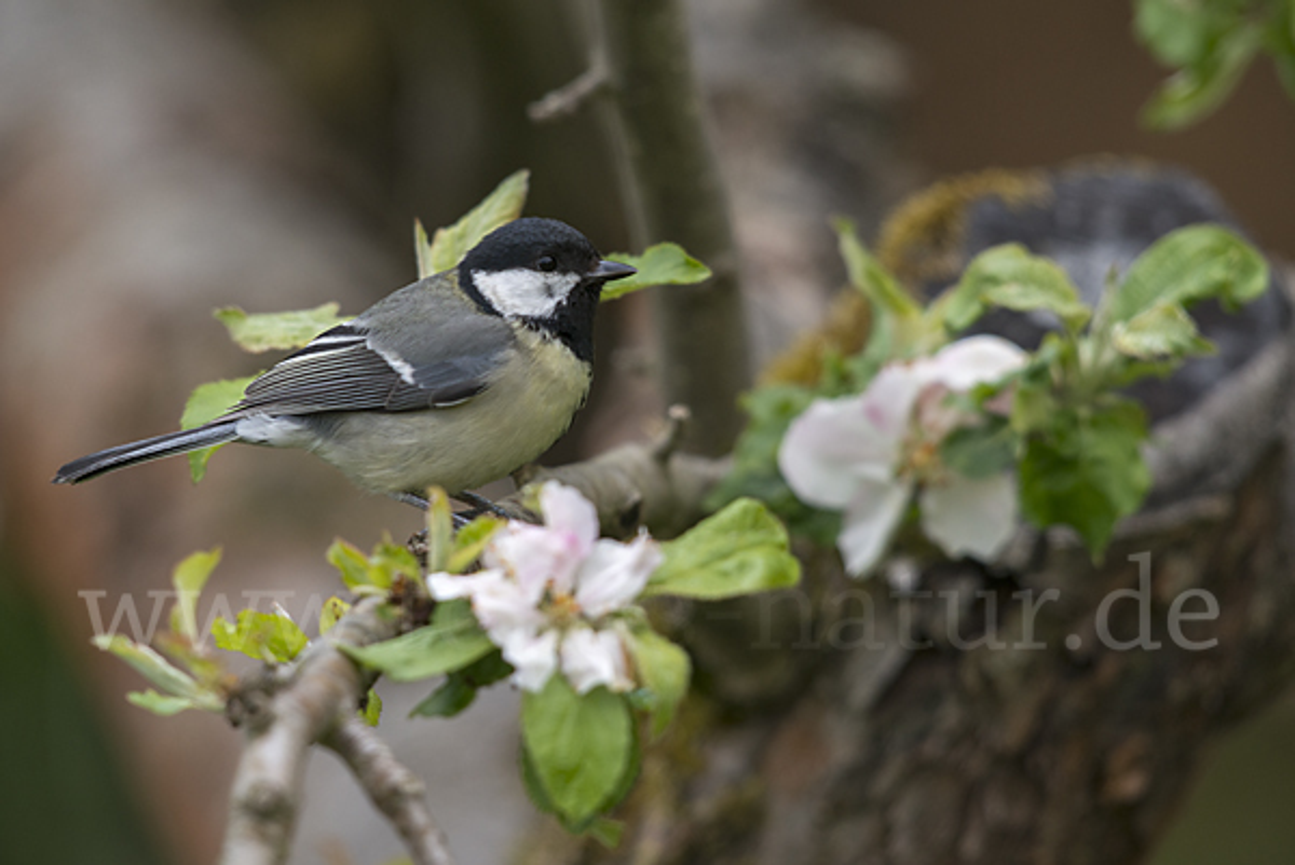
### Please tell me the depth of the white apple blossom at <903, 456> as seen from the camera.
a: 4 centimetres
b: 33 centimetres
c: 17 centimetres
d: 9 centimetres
b

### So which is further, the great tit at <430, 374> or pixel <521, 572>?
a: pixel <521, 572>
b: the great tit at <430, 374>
b

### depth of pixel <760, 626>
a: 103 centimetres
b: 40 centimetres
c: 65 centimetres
b

